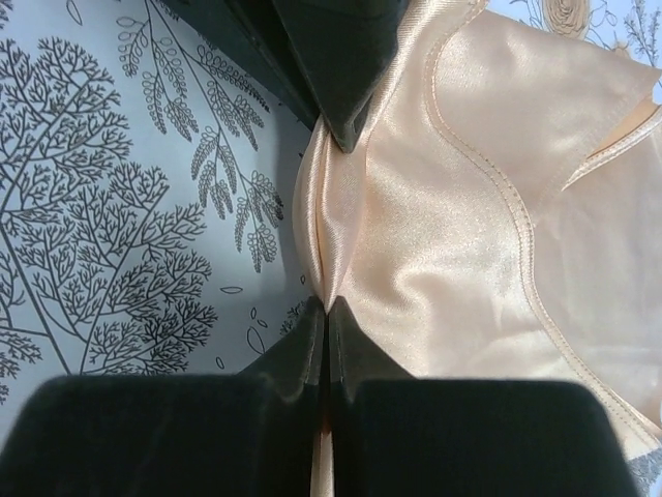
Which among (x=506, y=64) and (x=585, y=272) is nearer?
(x=506, y=64)

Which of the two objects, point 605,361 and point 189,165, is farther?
point 605,361

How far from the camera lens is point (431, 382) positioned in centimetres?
3.4

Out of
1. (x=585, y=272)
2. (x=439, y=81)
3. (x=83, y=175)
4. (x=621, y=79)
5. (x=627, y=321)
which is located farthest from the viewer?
(x=627, y=321)

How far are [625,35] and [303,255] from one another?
9.13 inches

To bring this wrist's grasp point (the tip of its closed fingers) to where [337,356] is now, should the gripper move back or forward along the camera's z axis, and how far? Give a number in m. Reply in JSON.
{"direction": "back", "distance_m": 0.060}

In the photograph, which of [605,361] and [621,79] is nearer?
[621,79]

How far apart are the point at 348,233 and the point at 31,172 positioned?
0.319ft

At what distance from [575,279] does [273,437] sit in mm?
231

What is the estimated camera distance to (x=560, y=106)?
0.192m

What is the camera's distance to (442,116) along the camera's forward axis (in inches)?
6.63

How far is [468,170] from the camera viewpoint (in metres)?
0.173

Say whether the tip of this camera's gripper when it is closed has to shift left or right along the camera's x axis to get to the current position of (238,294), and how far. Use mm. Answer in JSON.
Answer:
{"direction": "left", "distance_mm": 31}

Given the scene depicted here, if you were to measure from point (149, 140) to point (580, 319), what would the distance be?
0.772 ft

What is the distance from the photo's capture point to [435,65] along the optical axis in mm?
159

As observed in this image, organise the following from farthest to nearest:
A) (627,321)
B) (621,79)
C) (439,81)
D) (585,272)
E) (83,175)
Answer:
1. (627,321)
2. (585,272)
3. (621,79)
4. (439,81)
5. (83,175)

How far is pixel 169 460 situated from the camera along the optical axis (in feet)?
0.099

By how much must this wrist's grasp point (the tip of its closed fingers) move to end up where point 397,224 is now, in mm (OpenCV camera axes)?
(27, -30, 10)

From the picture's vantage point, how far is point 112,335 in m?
0.124

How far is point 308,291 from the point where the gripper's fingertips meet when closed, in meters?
0.009

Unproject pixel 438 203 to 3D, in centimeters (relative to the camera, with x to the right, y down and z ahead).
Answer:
(4.3, -2.0, 16.5)

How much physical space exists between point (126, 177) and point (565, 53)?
0.198 metres

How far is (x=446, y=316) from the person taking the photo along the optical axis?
17.6 cm

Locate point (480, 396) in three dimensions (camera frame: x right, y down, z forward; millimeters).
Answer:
(12, 12, 33)

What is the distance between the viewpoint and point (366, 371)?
8.1 cm

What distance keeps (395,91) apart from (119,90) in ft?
0.310

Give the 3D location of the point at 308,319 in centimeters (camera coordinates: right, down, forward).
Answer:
(-0.6, 1.9, 11.5)
